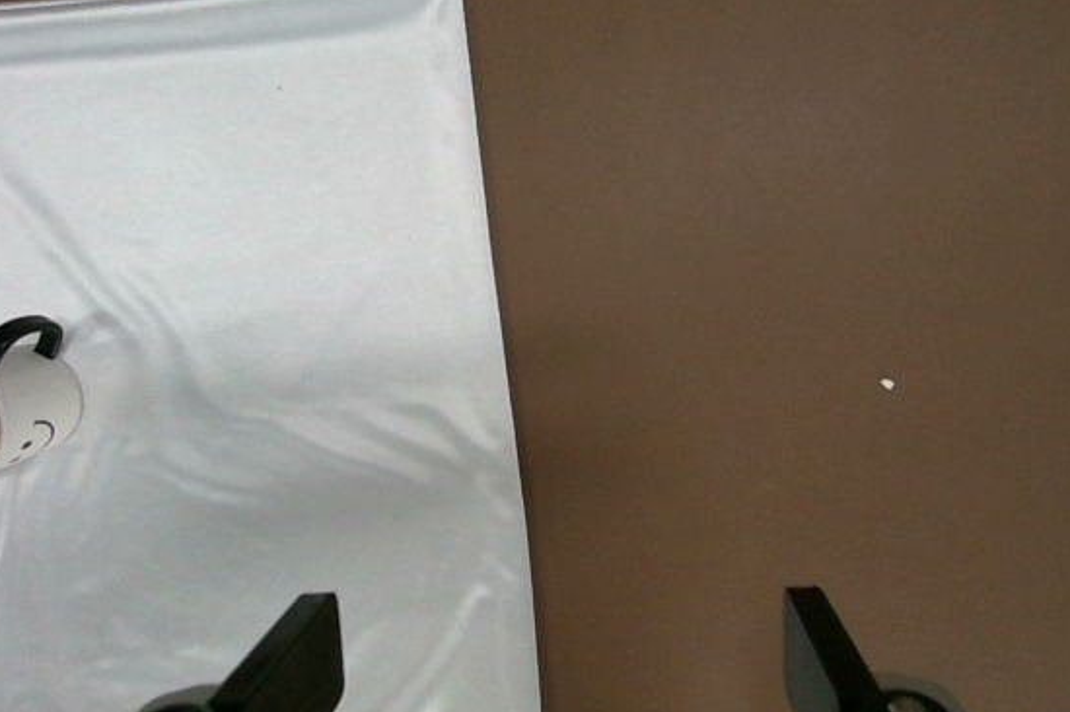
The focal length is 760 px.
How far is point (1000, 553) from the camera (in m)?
0.621
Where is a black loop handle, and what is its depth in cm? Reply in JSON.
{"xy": [8, 333], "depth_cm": 57.2}
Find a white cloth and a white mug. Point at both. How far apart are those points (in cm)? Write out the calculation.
White cloth: at (236, 195), depth ≈ 58.6 cm
White mug: at (34, 386), depth ≈ 56.6 cm
Offset across the image ≈ 20.7 cm
Depth offset = 58.6 − 56.6 = 2.0 cm
Total distance = √(offset across the image² + depth offset²) = √(20.7² + 2.0²) = 20.8 cm
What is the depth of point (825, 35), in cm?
56.9
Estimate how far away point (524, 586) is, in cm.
62.5
